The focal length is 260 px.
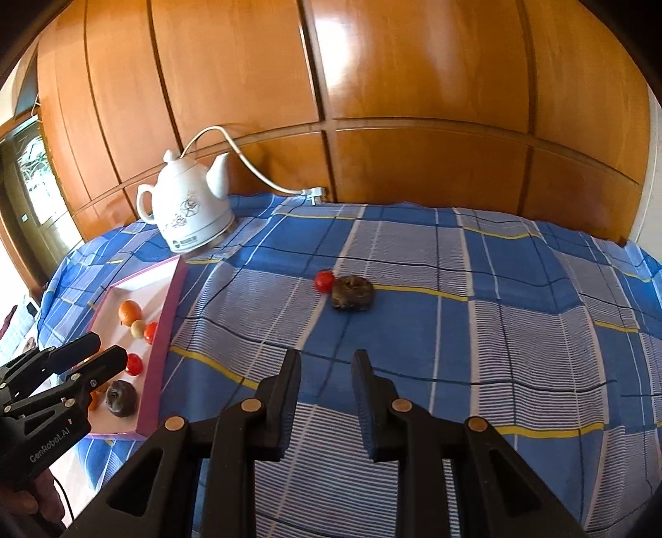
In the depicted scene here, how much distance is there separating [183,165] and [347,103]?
1.011ft

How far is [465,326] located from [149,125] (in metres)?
0.82

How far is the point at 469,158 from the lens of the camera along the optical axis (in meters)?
0.36

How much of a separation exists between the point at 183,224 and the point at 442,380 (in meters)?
0.44

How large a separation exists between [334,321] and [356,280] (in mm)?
51

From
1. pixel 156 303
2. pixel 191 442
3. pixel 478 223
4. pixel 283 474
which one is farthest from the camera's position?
pixel 478 223

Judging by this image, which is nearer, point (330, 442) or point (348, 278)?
point (330, 442)

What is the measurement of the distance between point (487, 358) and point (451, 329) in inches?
1.98

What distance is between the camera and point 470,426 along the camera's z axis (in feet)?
0.21

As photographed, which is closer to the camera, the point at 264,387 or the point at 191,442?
the point at 191,442

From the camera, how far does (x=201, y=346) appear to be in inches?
9.69

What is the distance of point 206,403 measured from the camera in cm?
20.4

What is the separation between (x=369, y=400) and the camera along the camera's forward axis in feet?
0.27

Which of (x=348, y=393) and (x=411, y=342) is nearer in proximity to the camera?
(x=348, y=393)

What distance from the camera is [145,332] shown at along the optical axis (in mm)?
261

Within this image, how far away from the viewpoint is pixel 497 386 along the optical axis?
18.0cm

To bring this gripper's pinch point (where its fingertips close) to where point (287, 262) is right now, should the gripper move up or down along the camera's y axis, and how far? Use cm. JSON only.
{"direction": "up", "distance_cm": 7.5}

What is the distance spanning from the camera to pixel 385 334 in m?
0.25

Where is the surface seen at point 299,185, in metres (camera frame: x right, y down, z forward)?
(-0.054, -0.219, 0.506)

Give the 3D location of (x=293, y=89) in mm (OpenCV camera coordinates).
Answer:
(-59, -366, 359)

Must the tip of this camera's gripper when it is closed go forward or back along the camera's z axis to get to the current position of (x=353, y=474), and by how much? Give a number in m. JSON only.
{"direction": "forward", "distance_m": 0.023}

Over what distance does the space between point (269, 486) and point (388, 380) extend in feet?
0.48

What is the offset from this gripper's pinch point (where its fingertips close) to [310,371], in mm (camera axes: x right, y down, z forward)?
(-15, 40, 100)

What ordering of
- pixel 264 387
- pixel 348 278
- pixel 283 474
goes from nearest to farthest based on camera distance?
pixel 264 387, pixel 283 474, pixel 348 278

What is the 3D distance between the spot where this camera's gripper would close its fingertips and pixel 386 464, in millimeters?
107

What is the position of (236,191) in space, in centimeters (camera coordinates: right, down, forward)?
(-21.8, -24.0, 56.9)

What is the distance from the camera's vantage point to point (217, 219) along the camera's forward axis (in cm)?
42.1
